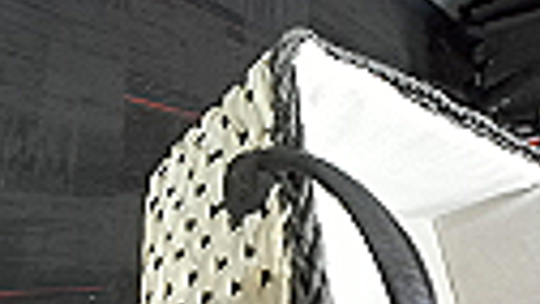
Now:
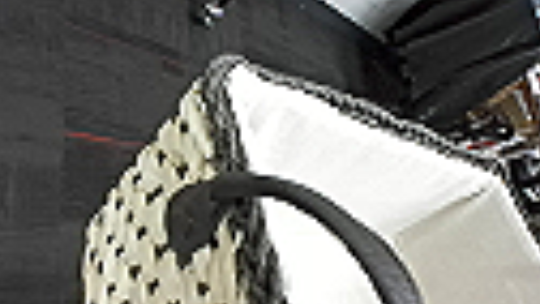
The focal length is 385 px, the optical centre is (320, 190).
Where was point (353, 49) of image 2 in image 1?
[421, 25]
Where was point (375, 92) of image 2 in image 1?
[438, 74]
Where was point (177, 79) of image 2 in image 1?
[240, 47]
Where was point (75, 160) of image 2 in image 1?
[134, 127]
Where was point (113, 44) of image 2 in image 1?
[179, 6]
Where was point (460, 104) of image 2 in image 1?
[538, 98]
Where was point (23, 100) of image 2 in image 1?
[88, 60]
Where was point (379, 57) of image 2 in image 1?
[448, 36]
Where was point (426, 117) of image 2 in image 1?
[497, 109]
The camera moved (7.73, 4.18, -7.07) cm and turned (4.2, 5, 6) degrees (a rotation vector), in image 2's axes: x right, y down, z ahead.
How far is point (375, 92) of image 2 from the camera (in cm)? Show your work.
Same point in image 1: (438, 74)
Lens distortion: small
Without the rotation = (438, 74) rotated by (-4.2, -5, -6) degrees = (390, 97)
Shift in x = 390 - 375 = 15 px
Pixels from centre = 390 - 320 = 70 px
Depth = (focal length * move right - pixels from centre * move ahead) / shift = (385 * 7.73 - 70 * (-7.07)) / 15 = (2976.05 - (-494.9)) / 15 = 3470.95 / 15 = 231.4 cm
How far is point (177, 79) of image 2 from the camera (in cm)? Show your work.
Same point in image 1: (240, 47)
Lens distortion: small
Without the rotation = (240, 47) rotated by (-4.2, -5, -6) degrees = (193, 86)
Shift in x = 193 - 177 = 16 px
Pixels from centre = 193 - 320 = -127 px
Depth = (focal length * move right - pixels from centre * move ahead) / shift = (385 * 7.73 - (-127) * (-7.07)) / 16 = (2976.05 - 897.89) / 16 = 2078.16 / 16 = 129.9 cm
